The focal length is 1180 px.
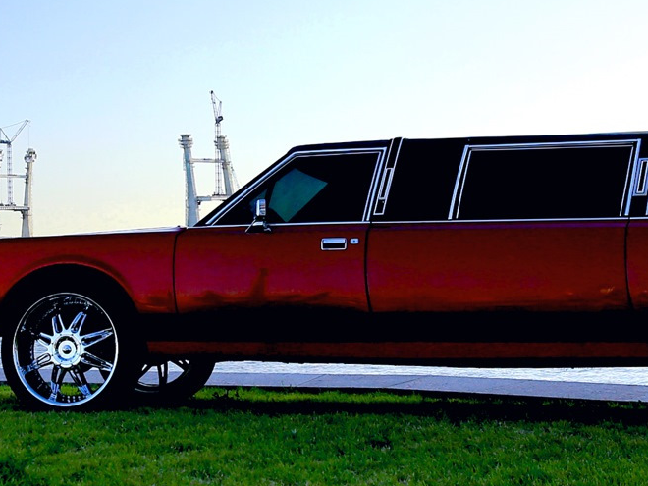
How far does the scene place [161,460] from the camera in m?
5.90

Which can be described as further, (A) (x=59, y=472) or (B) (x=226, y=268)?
(B) (x=226, y=268)

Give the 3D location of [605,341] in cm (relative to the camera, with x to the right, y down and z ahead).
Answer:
(178, 62, 753)

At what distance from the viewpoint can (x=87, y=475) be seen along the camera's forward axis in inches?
213

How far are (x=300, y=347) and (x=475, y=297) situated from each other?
1.24 meters

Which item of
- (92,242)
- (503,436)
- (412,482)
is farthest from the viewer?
(92,242)

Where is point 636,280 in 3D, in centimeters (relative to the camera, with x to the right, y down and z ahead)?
(196, 23, 747)

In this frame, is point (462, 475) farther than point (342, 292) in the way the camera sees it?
No

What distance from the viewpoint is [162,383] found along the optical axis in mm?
9053

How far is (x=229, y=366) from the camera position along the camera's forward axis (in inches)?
722

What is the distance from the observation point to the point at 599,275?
751cm

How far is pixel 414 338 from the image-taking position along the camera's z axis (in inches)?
305

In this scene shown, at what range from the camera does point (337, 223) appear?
26.2 ft

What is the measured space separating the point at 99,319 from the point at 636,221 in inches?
149

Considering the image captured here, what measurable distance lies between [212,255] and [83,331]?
3.78 ft

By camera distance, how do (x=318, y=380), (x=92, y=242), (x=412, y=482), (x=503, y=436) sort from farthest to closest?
(x=318, y=380) → (x=92, y=242) → (x=503, y=436) → (x=412, y=482)

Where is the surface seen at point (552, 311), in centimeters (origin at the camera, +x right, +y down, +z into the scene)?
(145, 44, 757)

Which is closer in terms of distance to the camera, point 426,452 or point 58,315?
point 426,452

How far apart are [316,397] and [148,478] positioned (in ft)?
13.6

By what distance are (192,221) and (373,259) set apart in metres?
1.54

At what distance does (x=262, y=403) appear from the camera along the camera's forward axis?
900cm

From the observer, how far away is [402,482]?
5.39m

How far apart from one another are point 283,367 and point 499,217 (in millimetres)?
5828
